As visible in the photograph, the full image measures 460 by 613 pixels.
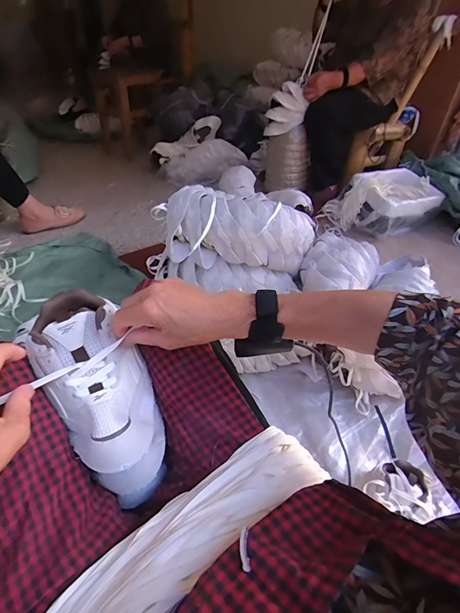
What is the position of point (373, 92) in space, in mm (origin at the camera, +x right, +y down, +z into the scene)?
(571, -852, 1368)

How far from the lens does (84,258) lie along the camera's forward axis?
1.155m

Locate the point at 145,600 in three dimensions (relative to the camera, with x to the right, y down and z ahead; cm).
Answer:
(-6.5, 22.6, 26.3)

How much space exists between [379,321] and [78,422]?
33.5 centimetres

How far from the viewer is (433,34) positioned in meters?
1.368

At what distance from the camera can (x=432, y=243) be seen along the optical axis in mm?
1463

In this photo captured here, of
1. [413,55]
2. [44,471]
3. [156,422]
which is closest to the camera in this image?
[44,471]

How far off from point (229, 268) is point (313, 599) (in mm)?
687

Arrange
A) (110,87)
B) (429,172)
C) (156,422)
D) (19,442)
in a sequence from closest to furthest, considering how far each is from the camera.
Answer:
(19,442) → (156,422) → (429,172) → (110,87)

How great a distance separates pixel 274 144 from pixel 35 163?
42.71 inches

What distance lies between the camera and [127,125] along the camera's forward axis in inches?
71.01

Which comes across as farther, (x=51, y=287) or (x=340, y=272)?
(x=51, y=287)

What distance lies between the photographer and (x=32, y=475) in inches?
13.16

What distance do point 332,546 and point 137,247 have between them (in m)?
1.151

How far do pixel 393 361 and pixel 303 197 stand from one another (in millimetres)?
1135

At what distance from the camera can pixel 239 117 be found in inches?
66.82

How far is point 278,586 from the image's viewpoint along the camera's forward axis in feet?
0.720

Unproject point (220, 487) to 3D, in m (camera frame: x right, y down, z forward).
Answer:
(-0.009, 0.178, 0.337)

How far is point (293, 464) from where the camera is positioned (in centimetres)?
38.5

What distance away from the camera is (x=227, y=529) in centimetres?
30.2

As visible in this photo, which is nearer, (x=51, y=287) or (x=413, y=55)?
(x=51, y=287)

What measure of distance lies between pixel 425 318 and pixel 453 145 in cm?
204.3

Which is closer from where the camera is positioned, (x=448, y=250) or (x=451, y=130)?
(x=448, y=250)
